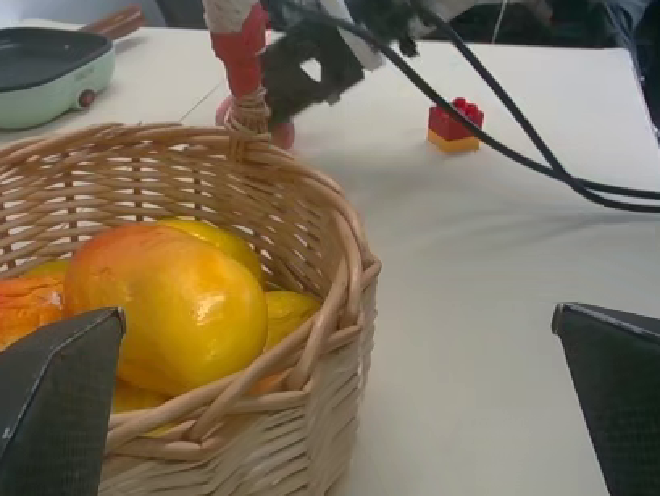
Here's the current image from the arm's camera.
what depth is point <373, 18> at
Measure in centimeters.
Roughly 41.8 cm
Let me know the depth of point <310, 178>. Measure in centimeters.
Roughly 27.7 cm
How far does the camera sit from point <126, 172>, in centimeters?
Roughly 30.6 cm
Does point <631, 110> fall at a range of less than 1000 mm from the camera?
Yep
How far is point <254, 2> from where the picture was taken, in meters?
Roughly 0.250 m
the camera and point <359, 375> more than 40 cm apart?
Nope
